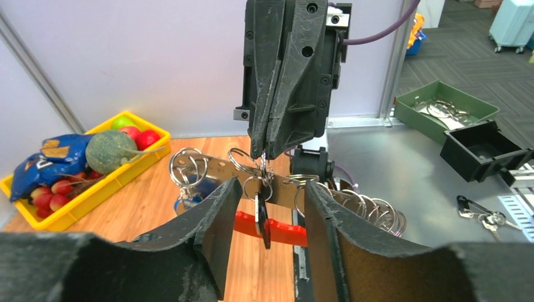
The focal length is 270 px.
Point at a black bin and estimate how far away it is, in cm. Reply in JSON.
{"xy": [475, 163], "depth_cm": 60.3}
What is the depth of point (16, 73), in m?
0.735
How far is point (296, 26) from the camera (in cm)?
18.1
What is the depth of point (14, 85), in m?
0.727
